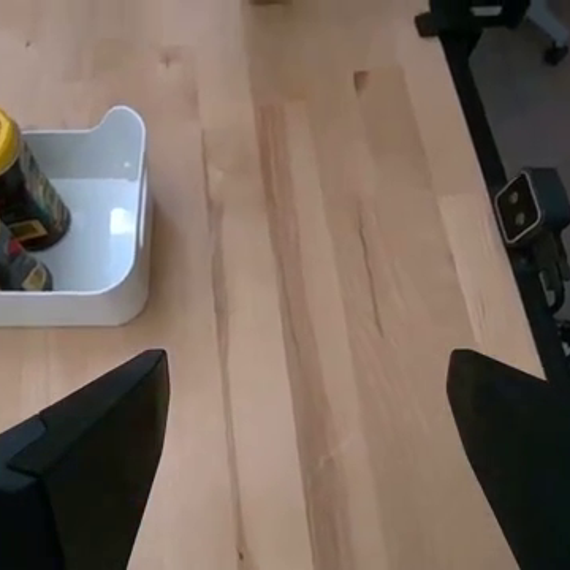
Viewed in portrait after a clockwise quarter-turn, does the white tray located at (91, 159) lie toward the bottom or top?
Top

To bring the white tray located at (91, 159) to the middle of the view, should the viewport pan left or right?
Left

